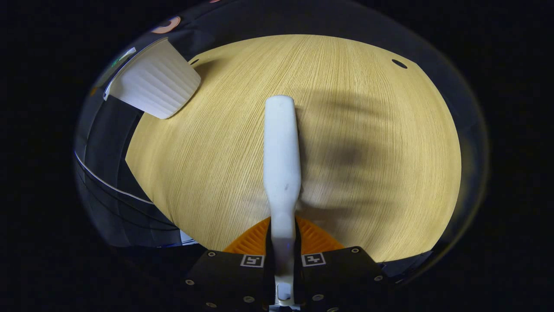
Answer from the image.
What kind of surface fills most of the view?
A light wood-grain tabletop
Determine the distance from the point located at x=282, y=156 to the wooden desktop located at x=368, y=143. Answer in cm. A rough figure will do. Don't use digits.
Twelve centimetres.
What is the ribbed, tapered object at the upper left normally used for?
Containing things
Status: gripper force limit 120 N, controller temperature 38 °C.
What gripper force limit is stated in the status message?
The stated gripper force limit is 120 N.
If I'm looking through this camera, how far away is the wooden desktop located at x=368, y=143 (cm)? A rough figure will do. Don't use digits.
Fifteen centimetres.
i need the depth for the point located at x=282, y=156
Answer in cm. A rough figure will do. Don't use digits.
Twelve centimetres.
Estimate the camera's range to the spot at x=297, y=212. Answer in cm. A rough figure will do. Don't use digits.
Fifteen centimetres.
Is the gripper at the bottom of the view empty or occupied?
Occupied
